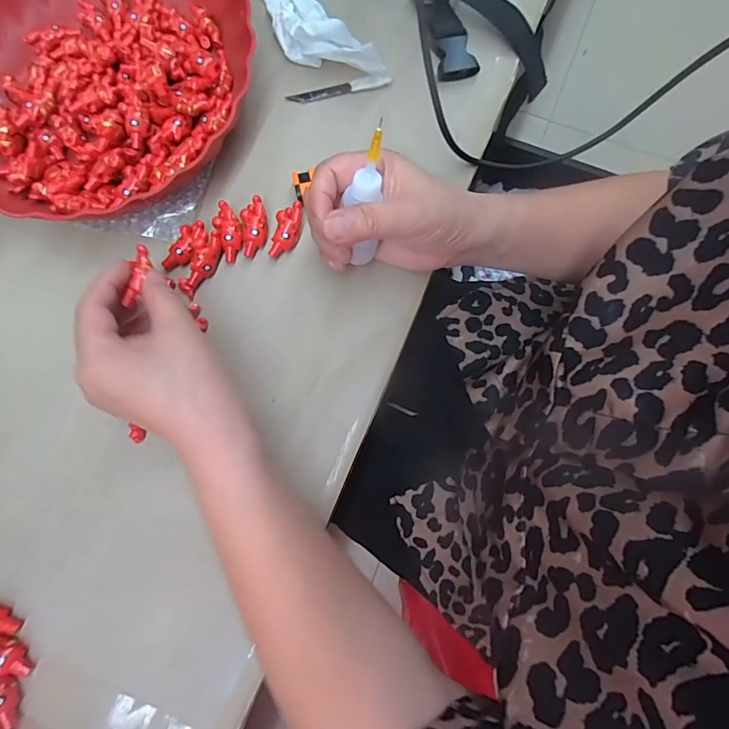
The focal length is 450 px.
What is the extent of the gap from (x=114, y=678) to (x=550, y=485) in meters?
0.281

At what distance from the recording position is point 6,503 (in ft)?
1.008

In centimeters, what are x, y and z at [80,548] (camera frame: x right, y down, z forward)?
(-18.6, 11.8, 29.7)

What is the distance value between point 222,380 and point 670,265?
0.243 meters

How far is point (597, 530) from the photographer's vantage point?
20.9 cm

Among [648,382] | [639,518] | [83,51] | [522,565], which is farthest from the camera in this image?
[83,51]

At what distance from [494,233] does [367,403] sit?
5.56 inches

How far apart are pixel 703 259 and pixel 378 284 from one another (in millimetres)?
181

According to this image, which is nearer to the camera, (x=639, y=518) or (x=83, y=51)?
(x=639, y=518)

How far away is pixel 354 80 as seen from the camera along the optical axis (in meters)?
0.330

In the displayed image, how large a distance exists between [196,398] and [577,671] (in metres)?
0.212

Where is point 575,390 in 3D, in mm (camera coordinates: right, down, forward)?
(114, 12, 252)

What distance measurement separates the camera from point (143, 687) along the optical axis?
0.940 feet

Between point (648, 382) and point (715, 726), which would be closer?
point (715, 726)

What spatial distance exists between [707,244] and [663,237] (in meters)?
0.018

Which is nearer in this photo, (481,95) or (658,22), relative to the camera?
(481,95)

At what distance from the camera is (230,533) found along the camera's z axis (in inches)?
9.27

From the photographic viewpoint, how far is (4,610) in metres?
0.289

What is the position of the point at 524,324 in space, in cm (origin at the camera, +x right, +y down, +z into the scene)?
(14.9, -4.1, 42.8)

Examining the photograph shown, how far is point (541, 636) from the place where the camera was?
8.96 inches

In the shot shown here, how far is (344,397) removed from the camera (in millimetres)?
311

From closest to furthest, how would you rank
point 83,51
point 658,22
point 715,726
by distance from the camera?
1. point 715,726
2. point 83,51
3. point 658,22

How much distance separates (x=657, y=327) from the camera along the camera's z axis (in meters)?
0.232
